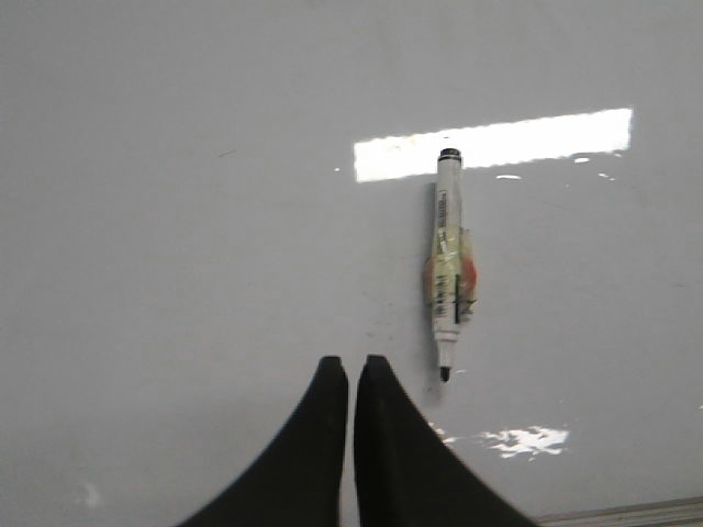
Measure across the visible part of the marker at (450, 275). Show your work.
Actual span ≈ 12.7 cm
Endpoints: (450, 148), (450, 370)
Span in the image = 370 - 148 = 222 px
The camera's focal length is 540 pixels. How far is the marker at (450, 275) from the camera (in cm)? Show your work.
Depth = focal length · actual span / span in the image = 540 · 12.7 / 222 = 30.9 cm
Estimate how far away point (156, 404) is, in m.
0.302
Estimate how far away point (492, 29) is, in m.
0.376
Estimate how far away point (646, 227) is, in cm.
33.2
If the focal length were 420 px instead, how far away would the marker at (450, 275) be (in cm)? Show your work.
Depth = focal length · actual span / span in the image = 420 · 12.7 / 222 = 24.0 cm
